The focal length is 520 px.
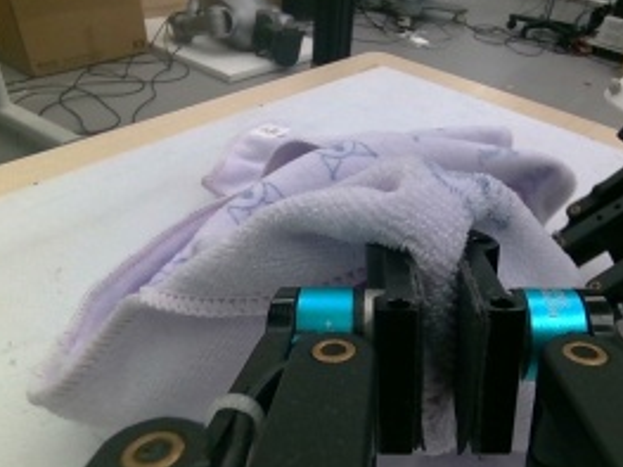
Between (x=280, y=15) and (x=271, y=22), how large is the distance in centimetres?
13.5

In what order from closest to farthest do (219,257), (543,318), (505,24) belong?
(543,318)
(219,257)
(505,24)

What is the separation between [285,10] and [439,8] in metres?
1.070

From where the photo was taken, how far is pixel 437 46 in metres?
2.834

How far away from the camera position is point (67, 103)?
78.84 inches

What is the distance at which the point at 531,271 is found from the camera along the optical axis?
13.1 centimetres

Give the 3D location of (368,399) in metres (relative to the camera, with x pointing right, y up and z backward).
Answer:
(0.007, -0.020, -0.061)

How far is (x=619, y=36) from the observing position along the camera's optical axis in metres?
2.743

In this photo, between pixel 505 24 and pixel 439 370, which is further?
pixel 505 24

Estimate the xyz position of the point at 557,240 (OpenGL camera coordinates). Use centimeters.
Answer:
(13.2, -0.4, -26.0)

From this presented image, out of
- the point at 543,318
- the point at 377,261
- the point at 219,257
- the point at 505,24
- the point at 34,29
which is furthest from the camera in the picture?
the point at 505,24

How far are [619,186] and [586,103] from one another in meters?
2.407

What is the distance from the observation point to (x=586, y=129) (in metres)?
0.499

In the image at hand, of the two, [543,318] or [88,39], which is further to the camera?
[88,39]

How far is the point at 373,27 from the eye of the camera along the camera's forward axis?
3.000m

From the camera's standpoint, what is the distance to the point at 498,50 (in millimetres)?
2843

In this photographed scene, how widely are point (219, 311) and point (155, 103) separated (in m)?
2.059

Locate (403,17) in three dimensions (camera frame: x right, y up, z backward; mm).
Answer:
(573, 1321, -3132)

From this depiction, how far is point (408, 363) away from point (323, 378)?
2.0 centimetres

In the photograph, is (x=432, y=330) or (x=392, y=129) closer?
(x=432, y=330)

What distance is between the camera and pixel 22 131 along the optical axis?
174.1 cm

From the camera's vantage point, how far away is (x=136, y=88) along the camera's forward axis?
7.011 feet

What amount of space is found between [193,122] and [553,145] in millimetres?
330
